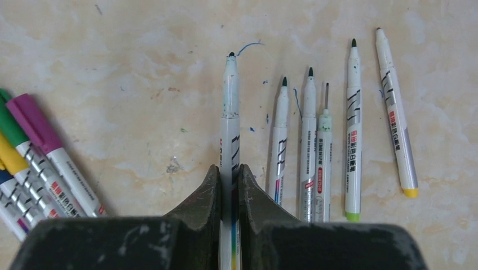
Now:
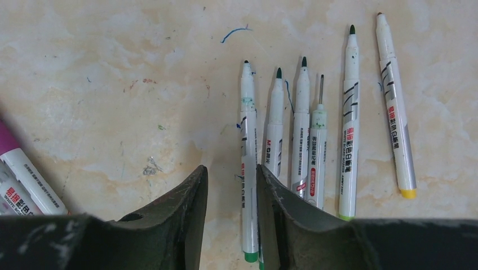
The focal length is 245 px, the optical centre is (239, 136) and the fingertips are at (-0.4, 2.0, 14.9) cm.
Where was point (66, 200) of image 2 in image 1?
[99, 194]
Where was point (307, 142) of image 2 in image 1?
[314, 143]
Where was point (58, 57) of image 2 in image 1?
[97, 69]
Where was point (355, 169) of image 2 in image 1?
[360, 169]
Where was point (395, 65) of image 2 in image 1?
[394, 74]
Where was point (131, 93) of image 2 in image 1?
[157, 100]
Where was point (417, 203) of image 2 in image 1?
[420, 202]
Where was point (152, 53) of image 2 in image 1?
[176, 65]
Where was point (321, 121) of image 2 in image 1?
[327, 124]
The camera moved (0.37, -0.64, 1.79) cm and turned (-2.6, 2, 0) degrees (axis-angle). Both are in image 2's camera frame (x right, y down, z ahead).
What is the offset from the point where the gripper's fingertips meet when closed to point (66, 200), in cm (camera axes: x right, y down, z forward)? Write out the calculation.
Same point in image 1: (99, 194)
Lens distortion: small
Corrected for the turn = (99, 194) rotated by (2.6, -2, 0) degrees = (89, 183)
Shift in x = 89 - 66 = 23 px
Pixels from centre = 89 - 239 = -150 px
Depth = (focal length · move right - pixels from centre · move ahead) / shift = (245 · 0.37 - (-150) · 1.79) / 23 = (90.65 - (-268.5)) / 23 = 359.15 / 23 = 15.6 cm
Right of the camera ≈ -11.2 cm
Down from the camera ≈ 4.1 cm
Offset = (right, down, depth) - fingertips = (-11.2, 4.1, 15.6) - (-0.4, 2.0, 14.9) = (-10.8, 2.1, 0.7) cm
Is that point where the fingertips would close? no
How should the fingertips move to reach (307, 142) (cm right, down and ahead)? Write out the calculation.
Same point in image 1: (314, 143)
Lens distortion: small
Corrected for the turn = (314, 143) rotated by (2.6, -2, 0) degrees = (305, 132)
Shift in y = 132 - 142 = -10 px
Pixels from centre = 132 - 136 = -4 px
Depth = (focal length · move down - pixels from centre · move ahead) / shift = (245 · (-0.64) - (-4) · 1.79) / (-10) = (-156.8 - (-7.16)) / (-10) = -149.64 / (-10) = 15.0 cm
Right of the camera = (x - centre x) · depth / focal length = (307 - 239) · 15.0 / 245 = 4.2 cm
Down from the camera = (y - centre y) · depth / focal length = (142 - 136) · 15.0 / 245 = 0.4 cm
Offset = (right, down, depth) - fingertips = (4.2, 0.4, 15.0) - (-0.4, 2.0, 14.9) = (4.6, -1.6, 0.1) cm
Is that point where the fingertips would close? maybe
